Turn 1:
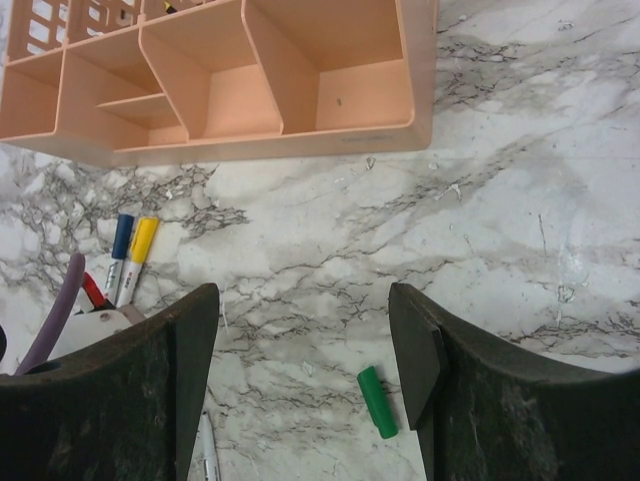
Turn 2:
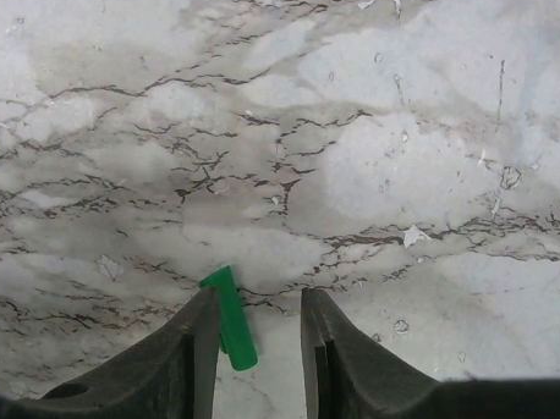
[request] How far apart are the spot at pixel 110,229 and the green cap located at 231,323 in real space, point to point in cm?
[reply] Looks like 6.1 cm.
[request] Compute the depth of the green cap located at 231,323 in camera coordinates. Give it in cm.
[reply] Somewhere near 18.7 cm.
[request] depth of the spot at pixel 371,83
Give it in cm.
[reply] Maybe 18.5 cm.
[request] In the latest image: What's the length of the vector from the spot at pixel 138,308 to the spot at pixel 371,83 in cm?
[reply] Roughly 12.8 cm.
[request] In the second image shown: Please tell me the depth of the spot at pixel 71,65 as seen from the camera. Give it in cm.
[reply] About 18.7 cm.
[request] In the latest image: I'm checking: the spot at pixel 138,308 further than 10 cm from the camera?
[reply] Yes.
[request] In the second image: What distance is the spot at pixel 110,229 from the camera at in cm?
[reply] 19.3 cm or so.
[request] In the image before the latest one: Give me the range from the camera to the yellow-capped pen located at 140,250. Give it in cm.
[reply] That's 34.1 cm.
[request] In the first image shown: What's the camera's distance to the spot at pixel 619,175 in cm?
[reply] The spot at pixel 619,175 sits about 19.9 cm away.
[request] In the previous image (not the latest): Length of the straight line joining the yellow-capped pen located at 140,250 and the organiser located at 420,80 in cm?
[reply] It comes to 26.5 cm.
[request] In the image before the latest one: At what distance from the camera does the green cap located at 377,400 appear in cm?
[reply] I'd say 23.5 cm.
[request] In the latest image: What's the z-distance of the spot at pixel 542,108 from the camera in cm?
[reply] Maybe 18.4 cm.
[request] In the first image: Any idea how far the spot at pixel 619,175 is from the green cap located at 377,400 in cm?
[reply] About 17.9 cm apart.
